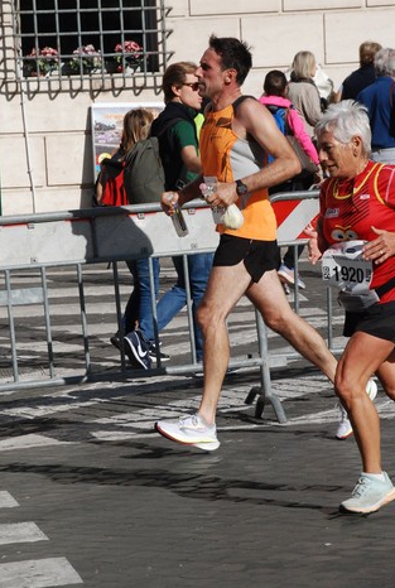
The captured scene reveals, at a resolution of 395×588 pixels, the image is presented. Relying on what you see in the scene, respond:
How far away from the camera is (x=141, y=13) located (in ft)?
63.9

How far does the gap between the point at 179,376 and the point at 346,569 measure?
4457 mm

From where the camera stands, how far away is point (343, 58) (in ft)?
64.9

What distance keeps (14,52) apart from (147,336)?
10242 mm

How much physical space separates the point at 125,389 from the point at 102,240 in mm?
1574

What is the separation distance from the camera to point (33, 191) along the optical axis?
19162 millimetres

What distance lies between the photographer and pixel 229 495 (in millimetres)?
6972

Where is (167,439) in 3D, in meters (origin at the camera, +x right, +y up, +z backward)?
(-0.15, -0.72, -8.28)

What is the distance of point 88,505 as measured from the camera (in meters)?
6.93

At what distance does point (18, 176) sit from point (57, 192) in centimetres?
48

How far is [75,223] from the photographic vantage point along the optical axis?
8.47m

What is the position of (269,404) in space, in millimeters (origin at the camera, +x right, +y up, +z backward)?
(374, -574, -8722)

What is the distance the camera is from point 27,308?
39.8 feet

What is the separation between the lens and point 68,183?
19.3 metres

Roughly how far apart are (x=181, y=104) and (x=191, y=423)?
2940 millimetres

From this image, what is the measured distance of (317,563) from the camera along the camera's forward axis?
5.80 metres

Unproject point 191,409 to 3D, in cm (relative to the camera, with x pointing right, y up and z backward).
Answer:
(-3, -62, -903)

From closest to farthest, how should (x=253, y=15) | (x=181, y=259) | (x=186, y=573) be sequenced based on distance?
(x=186, y=573)
(x=181, y=259)
(x=253, y=15)

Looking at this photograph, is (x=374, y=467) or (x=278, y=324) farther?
(x=278, y=324)

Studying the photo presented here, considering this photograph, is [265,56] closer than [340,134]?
No

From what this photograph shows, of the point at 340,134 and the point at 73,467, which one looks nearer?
the point at 340,134

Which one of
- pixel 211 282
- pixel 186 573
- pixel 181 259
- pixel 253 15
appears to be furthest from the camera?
pixel 253 15

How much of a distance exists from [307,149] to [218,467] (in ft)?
21.1
